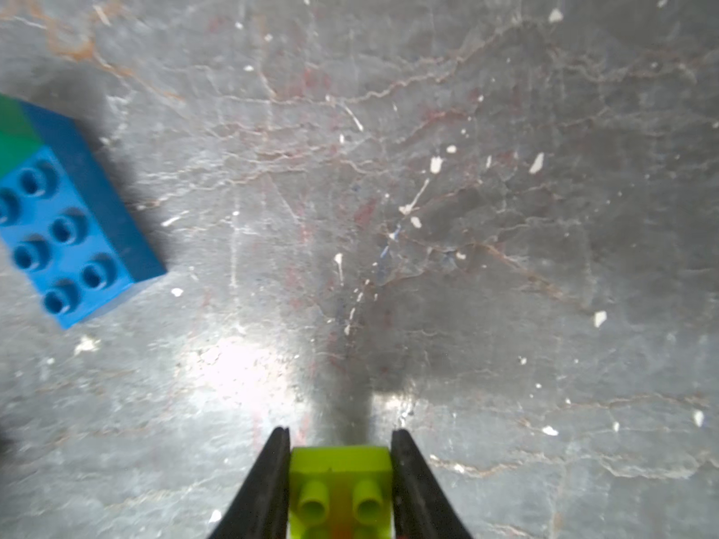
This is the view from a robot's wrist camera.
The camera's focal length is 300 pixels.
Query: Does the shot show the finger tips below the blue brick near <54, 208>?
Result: Yes.
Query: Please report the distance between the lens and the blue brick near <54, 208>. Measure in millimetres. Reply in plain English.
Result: About 97 mm from the camera.
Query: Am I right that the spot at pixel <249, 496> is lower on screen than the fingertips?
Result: Yes.
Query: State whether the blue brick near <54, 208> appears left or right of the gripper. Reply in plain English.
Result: Going by the photo, left.
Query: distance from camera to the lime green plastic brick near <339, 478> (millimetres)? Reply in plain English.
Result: It's 80 mm away.
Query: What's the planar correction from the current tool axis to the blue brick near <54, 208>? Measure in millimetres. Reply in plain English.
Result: It's 95 mm to the left and 61 mm up.
